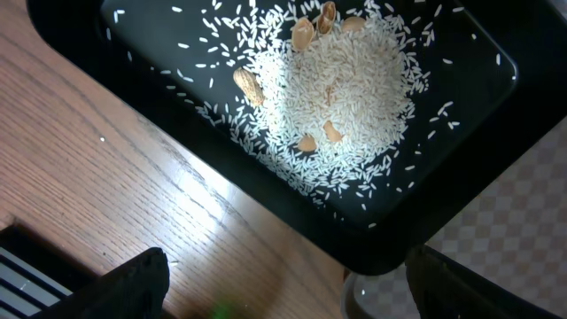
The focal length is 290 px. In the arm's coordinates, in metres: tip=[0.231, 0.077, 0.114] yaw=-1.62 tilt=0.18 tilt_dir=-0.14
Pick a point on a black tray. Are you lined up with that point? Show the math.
Black tray: at (508, 110)
Going straight down, the gripper lands at: (282, 160)
Gap right in the image ≈ 0.156 m
Gap up in the image ≈ 0.040 m
Image right, in the arm's axes = (cos(yaw), sin(yaw)) = (cos(-1.62), sin(-1.62)) = (-0.049, -0.999)
Image up, in the arm's axes = (-sin(yaw), cos(yaw)) = (0.999, -0.049)
Move = gap right × image right + gap up × image up = 0.156 × (-0.049, -0.999) + 0.040 × (0.999, -0.049) = (0.032, -0.158) m
New position = tip + move = (0.231, 0.077) + (0.032, -0.158) = (0.263, -0.081) m
Distance to move = √(0.032² + (-0.158)²) = 0.161 m
Lined up (within 0.02 m)? 0.161 ≥ 0.02, so no
